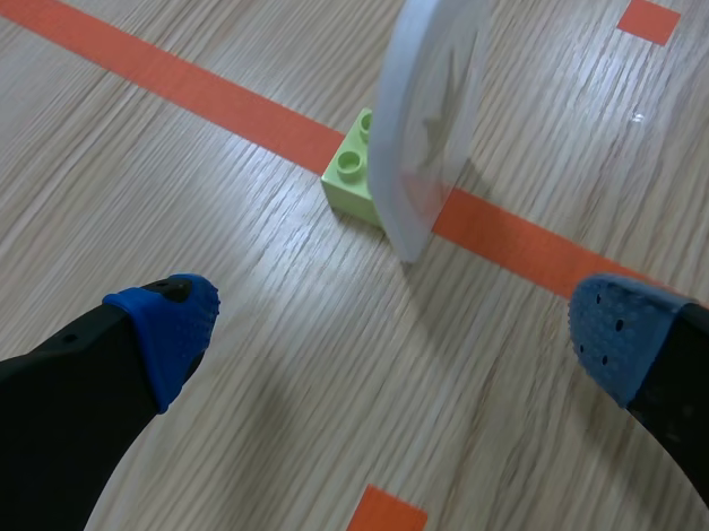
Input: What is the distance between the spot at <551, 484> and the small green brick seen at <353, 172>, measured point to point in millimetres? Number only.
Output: 119
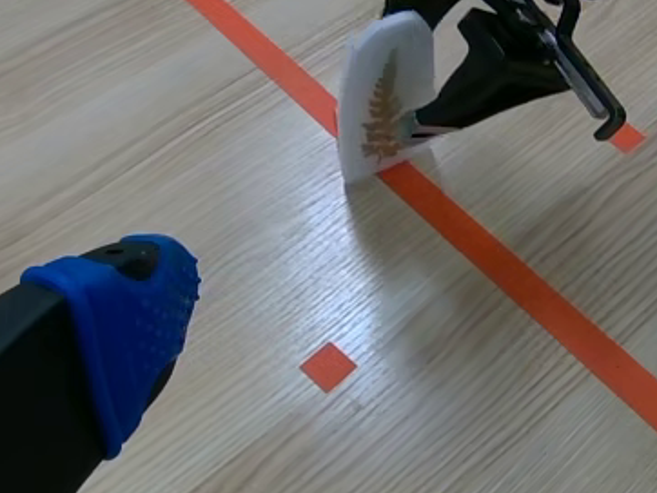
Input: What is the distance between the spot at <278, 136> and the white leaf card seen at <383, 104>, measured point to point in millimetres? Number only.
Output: 100
